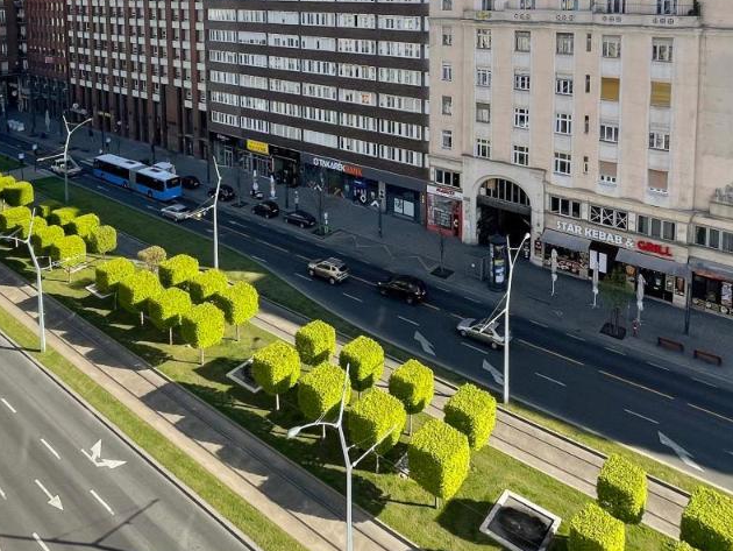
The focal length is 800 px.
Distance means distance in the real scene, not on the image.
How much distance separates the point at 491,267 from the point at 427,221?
12.0 m

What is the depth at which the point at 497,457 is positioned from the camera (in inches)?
1614

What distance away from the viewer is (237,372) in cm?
4934

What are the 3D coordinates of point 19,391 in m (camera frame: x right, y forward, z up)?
(-20.08, 46.90, -6.67)

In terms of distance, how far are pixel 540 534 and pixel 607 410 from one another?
13.2m

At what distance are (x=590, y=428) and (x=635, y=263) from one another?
20487 mm

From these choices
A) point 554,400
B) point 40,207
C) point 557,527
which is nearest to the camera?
point 557,527

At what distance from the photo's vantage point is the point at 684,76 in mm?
57020

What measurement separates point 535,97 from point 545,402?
2907 cm

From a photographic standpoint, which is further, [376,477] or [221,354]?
[221,354]

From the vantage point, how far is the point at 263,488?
126 ft

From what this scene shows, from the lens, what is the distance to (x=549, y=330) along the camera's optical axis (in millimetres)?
56981

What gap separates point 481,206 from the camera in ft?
239

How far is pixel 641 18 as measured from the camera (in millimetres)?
57791

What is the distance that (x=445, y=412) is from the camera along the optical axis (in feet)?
128

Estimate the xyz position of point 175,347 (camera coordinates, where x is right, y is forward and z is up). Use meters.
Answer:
(-12.49, 52.74, -4.65)

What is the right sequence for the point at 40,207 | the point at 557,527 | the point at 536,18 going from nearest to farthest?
the point at 557,527
the point at 536,18
the point at 40,207

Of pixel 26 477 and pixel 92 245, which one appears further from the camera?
pixel 92 245

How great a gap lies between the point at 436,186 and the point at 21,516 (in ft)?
160

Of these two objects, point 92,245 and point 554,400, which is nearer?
point 554,400

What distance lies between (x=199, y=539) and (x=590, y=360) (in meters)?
28.6

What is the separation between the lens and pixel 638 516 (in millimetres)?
33410

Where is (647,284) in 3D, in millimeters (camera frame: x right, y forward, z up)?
(21952, 62462, -666)
